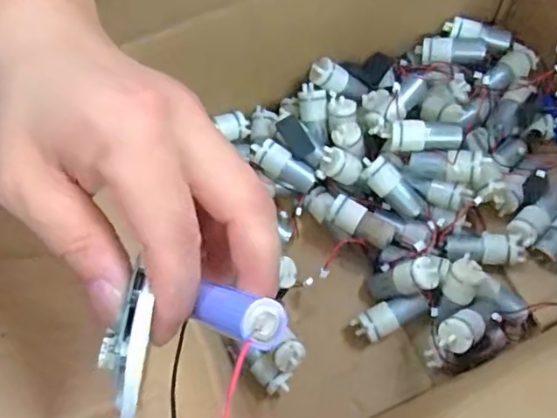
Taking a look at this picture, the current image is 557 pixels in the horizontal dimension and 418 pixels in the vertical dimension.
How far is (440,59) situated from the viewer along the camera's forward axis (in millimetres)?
562

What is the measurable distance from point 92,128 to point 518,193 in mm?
445

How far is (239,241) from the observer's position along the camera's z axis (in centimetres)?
17.2

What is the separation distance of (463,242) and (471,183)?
0.179 feet

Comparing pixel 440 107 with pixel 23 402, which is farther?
pixel 440 107

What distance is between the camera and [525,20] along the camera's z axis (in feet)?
1.89

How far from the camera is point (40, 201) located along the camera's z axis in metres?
0.17

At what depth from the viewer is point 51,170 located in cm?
16.6

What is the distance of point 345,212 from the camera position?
1.593 feet

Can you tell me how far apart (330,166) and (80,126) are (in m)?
0.36

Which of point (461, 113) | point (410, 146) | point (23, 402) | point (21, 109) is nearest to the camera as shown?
point (21, 109)

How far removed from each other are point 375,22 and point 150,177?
427 millimetres

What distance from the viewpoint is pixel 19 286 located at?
0.26 meters

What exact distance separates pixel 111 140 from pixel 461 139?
0.39 metres

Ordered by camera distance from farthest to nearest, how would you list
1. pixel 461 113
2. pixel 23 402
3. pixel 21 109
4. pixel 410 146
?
pixel 461 113
pixel 410 146
pixel 23 402
pixel 21 109

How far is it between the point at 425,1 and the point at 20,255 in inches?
16.98

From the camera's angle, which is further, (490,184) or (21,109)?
(490,184)

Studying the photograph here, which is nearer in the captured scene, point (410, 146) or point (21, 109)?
point (21, 109)

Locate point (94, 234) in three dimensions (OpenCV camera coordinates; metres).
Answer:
(-0.057, 0.008, 0.170)

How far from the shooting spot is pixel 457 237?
49.3cm

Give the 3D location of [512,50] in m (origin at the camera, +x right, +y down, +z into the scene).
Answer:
(0.231, -0.156, 0.544)

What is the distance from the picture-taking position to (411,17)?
21.20 inches

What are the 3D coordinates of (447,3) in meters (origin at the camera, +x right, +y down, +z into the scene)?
(0.165, -0.202, 0.541)
